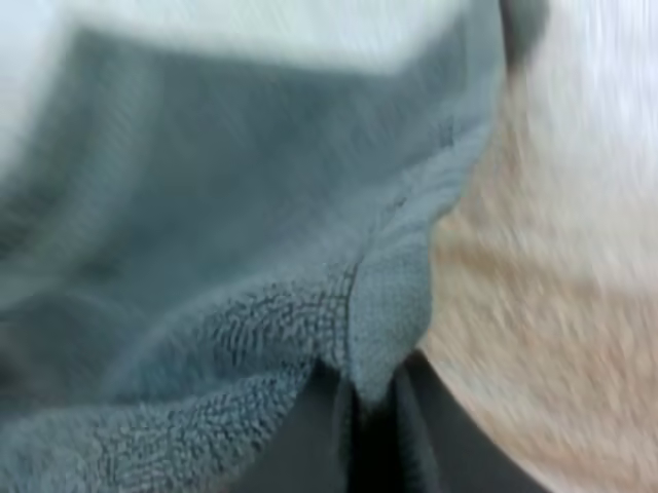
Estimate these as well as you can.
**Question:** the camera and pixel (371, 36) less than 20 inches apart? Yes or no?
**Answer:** Yes

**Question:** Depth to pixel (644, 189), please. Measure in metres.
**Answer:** 0.268

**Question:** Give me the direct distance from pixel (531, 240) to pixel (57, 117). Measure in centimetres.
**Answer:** 25.8

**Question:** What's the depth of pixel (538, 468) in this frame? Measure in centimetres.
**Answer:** 26.8

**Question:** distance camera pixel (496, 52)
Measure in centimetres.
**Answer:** 28.9

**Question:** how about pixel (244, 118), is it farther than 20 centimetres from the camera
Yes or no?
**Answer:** Yes

